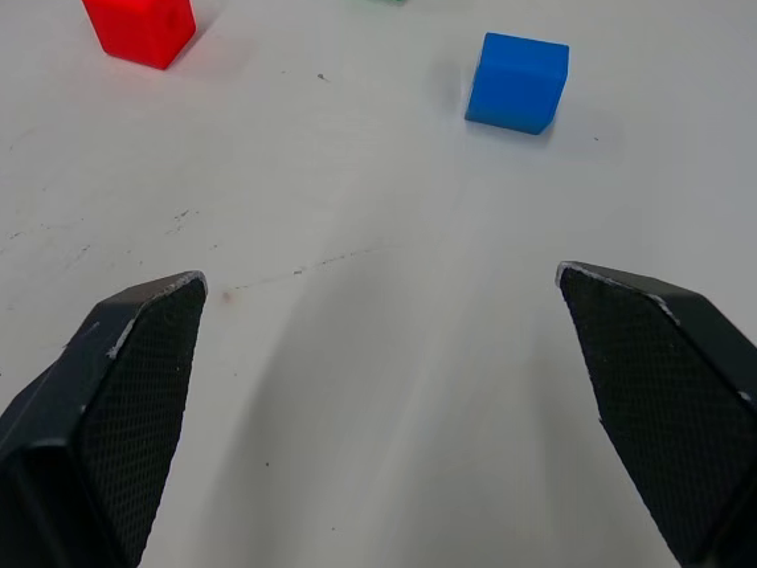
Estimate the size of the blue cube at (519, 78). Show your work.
Actual size ≈ 3.0 cm
Edge pixels: (509, 128), (528, 39)
Size in pixels = √((528 − 509)² + (128 − 39)²) = 91 px
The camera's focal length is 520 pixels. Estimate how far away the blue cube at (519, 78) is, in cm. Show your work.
Depth = focal length × actual size / size in pixels = 520 × 3.0 / 91 = 17.1 cm
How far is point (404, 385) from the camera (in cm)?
14.0
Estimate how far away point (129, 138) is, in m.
0.19
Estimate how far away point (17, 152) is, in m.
0.19
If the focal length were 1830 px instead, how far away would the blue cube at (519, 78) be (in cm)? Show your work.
Depth = focal length × actual size / size in pixels = 1830 × 3.0 / 91 = 60.3 cm
